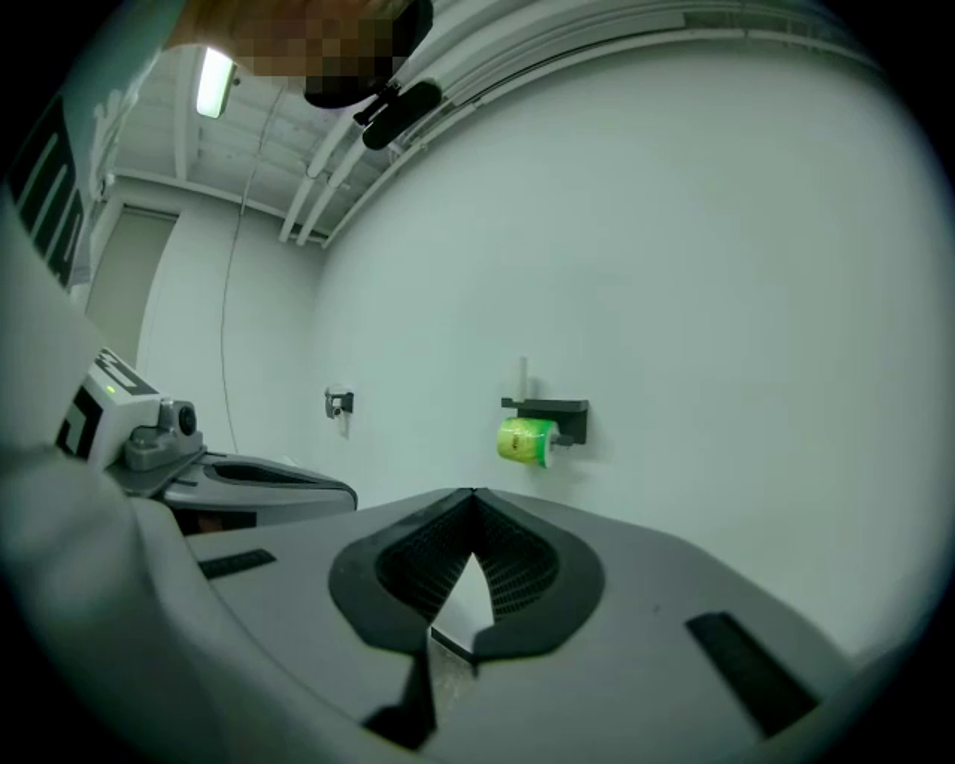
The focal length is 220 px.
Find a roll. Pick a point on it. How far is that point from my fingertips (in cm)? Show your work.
Where the fingertips would meet: pixel (461, 483), depth ≈ 10.7 cm
Roll: pixel (525, 442), depth ≈ 41.7 cm
Forward = object depth - fingertip depth = 41.7 - 10.7 = 31.0 cm
Right of the fingertips ≈ 10.3 cm
Down from the fingertips ≈ 7.2 cm
Distance = √(forward² + right² + down²) = √(31.0² + 10.3² + 7.2²) = 33.5 cm
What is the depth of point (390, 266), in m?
1.019
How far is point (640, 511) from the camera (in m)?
0.361
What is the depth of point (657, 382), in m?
0.374
